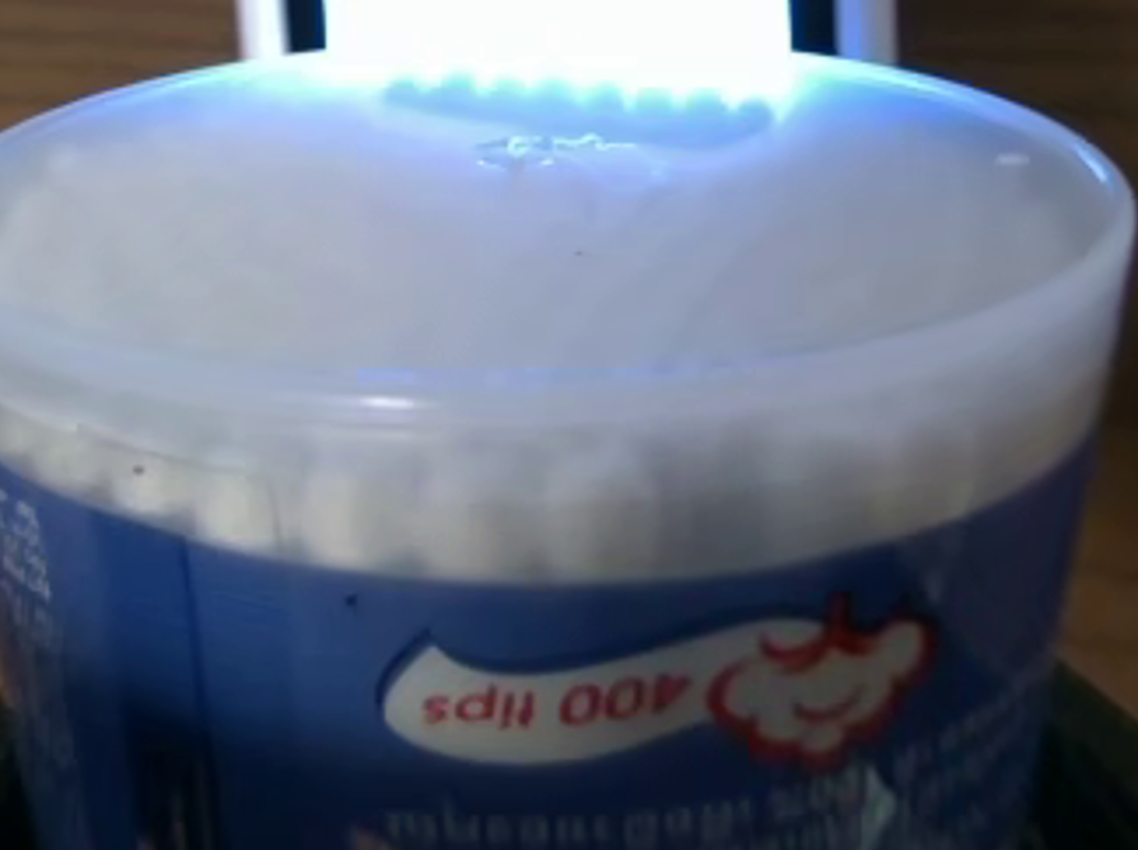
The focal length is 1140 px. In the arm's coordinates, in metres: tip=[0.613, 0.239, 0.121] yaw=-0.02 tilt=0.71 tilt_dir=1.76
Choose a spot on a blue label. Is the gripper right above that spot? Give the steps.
Blue label: pixel (460, 704)
Spot straight below the gripper: (626, 675)
Gap right in the picture: about 0.006 m (as if seen from straight overhead; perspective puts the point's pixel left of the landing spot)
Gap up in the picture: about 0.005 m (as if seen from straight overhead; perspective puts the point's pixel below the landing spot)
Picture right, in the arm's axes = (cos(yaw), sin(yaw)) = (cos(-0.02), sin(-0.02)) = (1.000, -0.020)
Picture up, in the arm's axes = (-sin(yaw), cos(yaw)) = (0.020, 1.000)
Move = gap right * picture right + gap up * picture up = 0.006 * (1.000, -0.020) + 0.005 * (0.020, 1.000) = (0.006, 0.005) m
Target = tip + move = (0.613, 0.239) + (0.006, 0.005) = (0.619, 0.244) m
Distance to move = sqrt(0.006^2 + 0.005^2) = 0.008 m
Lined up (within 0.02 m)? 0.008 < 0.02, so yes
